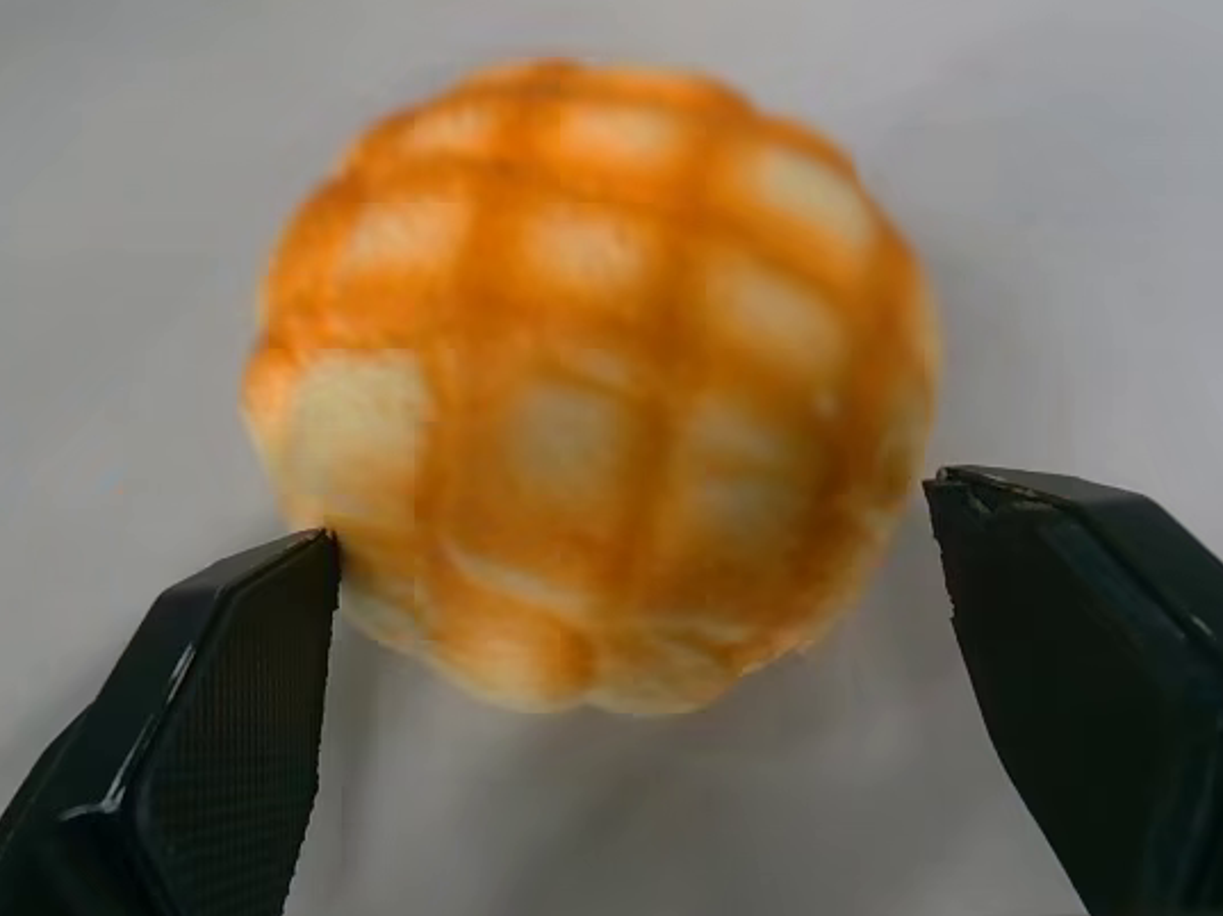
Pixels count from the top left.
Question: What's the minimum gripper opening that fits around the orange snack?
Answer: 7.6cm.

